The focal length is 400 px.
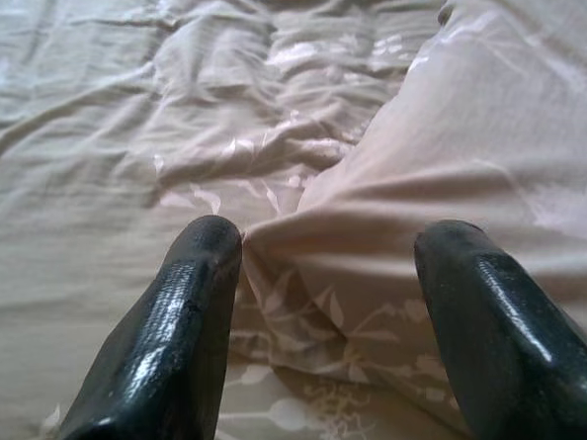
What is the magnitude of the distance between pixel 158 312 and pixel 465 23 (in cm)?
46.4

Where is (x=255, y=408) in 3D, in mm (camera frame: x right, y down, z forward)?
(-26, 132, 286)

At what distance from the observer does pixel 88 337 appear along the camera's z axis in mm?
310

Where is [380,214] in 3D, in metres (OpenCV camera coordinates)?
(0.056, -0.004, 0.261)

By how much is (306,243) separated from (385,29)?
44.3 cm

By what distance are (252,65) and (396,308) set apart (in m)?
0.37

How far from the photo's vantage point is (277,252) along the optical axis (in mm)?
264

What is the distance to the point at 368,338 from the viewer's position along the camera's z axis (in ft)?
0.91

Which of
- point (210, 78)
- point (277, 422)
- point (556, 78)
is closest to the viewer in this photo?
point (277, 422)

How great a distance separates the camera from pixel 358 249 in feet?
0.84

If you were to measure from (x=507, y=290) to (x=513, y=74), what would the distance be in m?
0.36

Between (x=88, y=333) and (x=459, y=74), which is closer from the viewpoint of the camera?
(x=88, y=333)

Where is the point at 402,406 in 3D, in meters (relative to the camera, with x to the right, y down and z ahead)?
(0.078, 0.133, 0.289)

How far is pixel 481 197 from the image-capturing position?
273 mm

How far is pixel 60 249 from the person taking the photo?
13.82 inches

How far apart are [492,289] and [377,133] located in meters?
0.29

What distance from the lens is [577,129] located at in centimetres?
31.6

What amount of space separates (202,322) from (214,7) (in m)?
0.61

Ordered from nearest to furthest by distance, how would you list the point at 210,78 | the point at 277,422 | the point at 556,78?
1. the point at 277,422
2. the point at 556,78
3. the point at 210,78

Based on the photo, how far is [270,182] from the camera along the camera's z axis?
405 millimetres

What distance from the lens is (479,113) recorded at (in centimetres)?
32.8

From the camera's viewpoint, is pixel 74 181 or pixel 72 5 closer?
pixel 74 181
